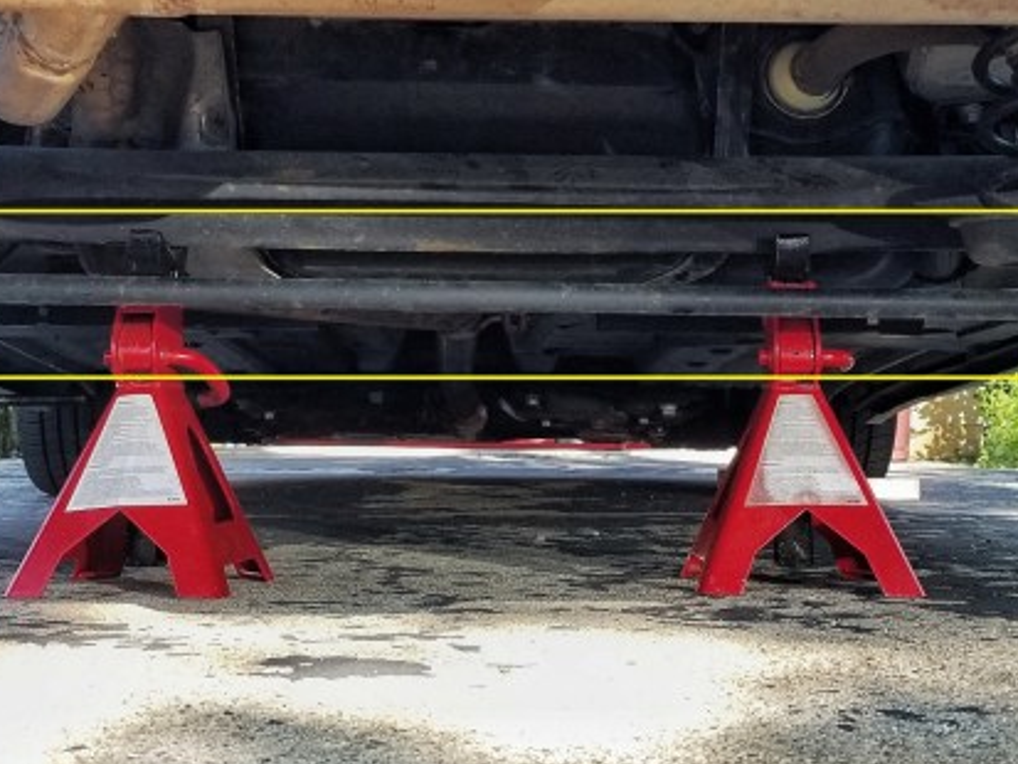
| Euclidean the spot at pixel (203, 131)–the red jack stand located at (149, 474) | 0.31 m |
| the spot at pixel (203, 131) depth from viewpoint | 1.79 m |
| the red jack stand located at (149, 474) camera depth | 1.87 m |
